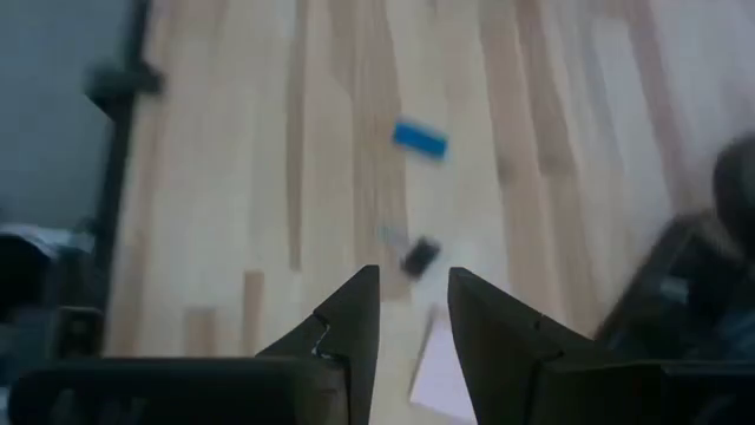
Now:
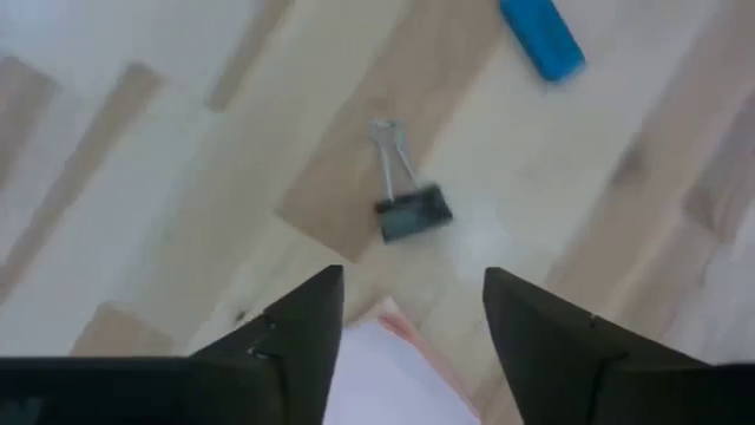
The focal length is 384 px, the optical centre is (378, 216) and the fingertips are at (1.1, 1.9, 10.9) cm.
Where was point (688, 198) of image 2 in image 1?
[541, 166]
